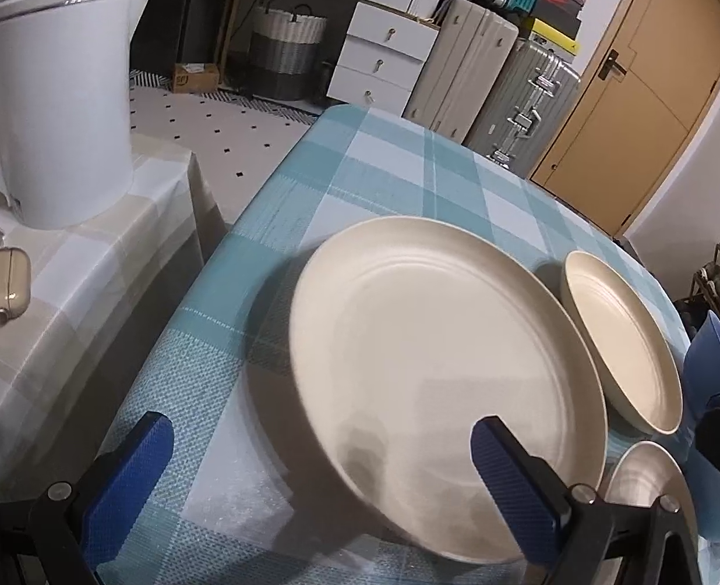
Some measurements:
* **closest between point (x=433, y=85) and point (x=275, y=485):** point (x=275, y=485)
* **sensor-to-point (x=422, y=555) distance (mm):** 139
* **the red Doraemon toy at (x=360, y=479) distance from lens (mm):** can't see any red Doraemon toy
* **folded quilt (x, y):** not in frame
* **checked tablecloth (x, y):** (x=214, y=529)
